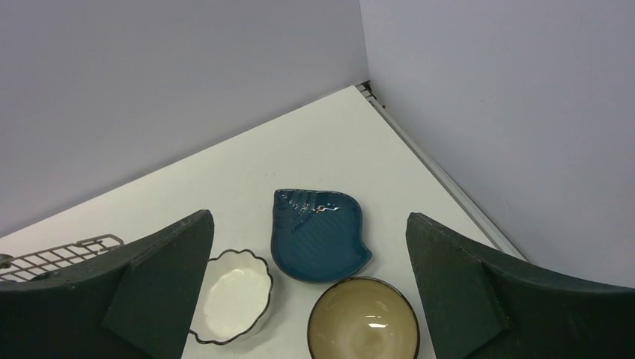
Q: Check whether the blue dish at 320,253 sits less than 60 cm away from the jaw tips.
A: yes
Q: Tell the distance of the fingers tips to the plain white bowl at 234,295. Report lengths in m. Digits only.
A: 0.411
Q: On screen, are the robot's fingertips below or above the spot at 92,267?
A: above
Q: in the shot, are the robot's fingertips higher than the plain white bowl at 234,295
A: yes
